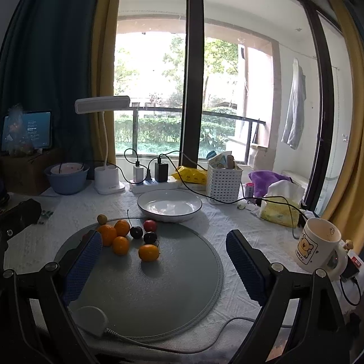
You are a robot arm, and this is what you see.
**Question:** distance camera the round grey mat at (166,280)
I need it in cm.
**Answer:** about 24.7 cm

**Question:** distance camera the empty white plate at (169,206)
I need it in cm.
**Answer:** about 49.1 cm

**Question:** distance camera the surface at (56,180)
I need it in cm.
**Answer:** about 42.6 cm

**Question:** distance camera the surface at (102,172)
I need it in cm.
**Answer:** about 54.9 cm

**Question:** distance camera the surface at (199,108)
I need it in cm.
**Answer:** about 65.0 cm

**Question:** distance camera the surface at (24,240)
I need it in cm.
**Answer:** about 24.5 cm

